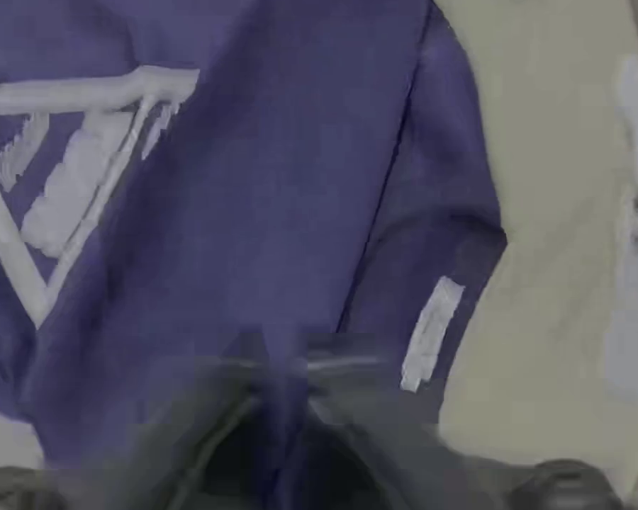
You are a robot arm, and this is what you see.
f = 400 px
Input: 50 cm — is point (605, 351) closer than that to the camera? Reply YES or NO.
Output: YES
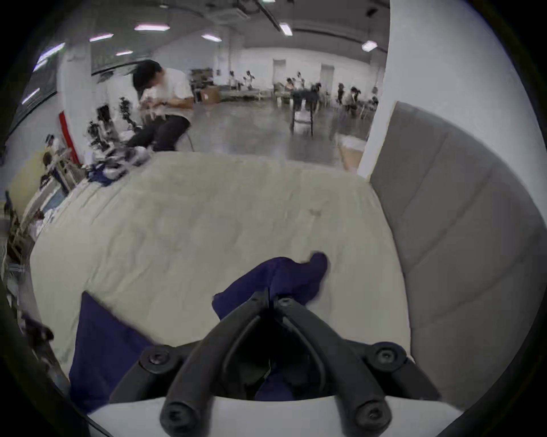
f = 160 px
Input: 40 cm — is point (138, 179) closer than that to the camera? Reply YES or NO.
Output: NO
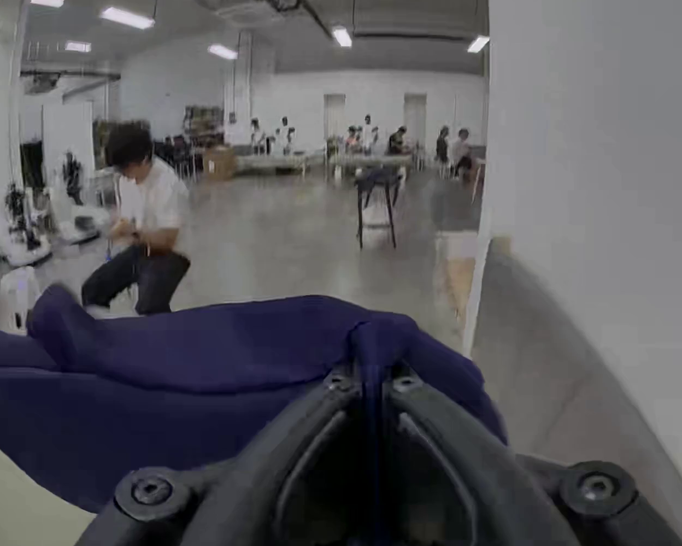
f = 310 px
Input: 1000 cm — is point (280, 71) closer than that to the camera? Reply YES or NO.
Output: YES
